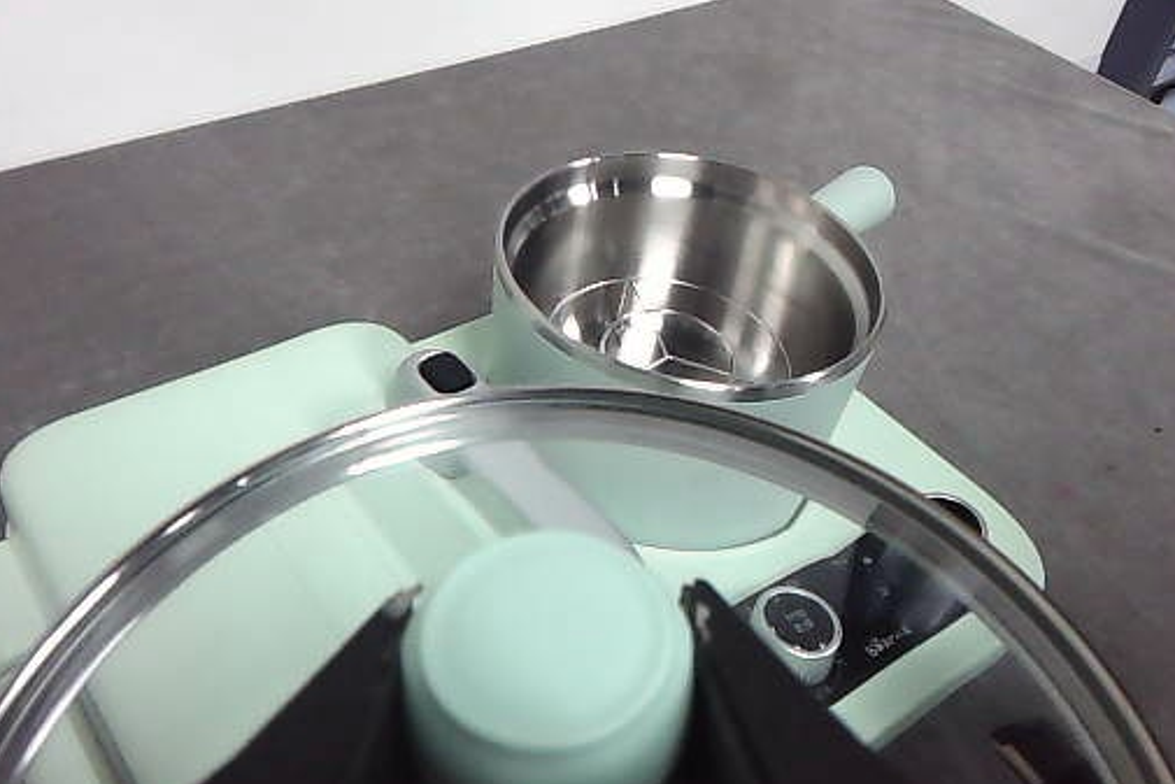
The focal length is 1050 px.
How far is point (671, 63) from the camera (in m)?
0.85
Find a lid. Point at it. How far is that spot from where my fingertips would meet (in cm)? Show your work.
Where the fingertips would meet: at (556, 624), depth ≈ 12.3 cm
Lid: at (208, 717), depth ≈ 32.0 cm
Forward = object depth - fingertip depth = 32.0 - 12.3 = 19.7 cm
Right of the fingertips ≈ -10.3 cm
Down from the fingertips ≈ 7.5 cm
Total distance = √(forward² + right² + down²) = √(19.7² + (-10.3)² + 7.5²) = 23.5 cm
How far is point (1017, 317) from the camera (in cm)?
65.5
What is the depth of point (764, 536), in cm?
41.5
